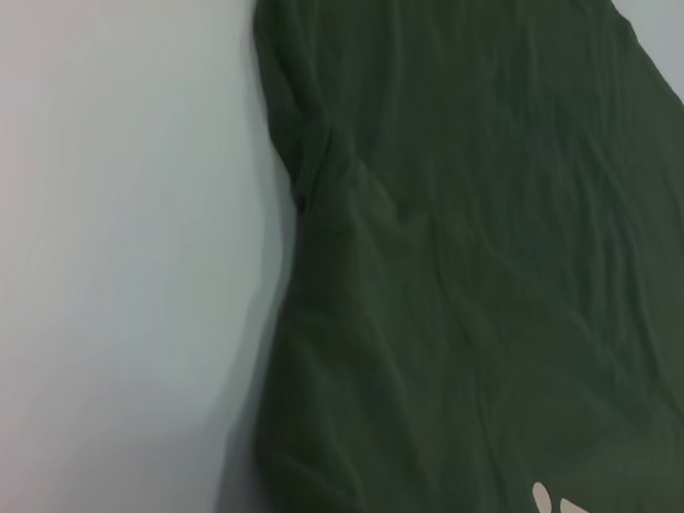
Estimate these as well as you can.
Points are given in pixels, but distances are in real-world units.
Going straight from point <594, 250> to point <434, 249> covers 6.7 in.
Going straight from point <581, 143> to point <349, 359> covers 12.2 in.
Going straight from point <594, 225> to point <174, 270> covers 12.3 in.
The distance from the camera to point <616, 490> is 14.6 in.
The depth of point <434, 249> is 12.7 in.
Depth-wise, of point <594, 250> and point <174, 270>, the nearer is point <174, 270>.
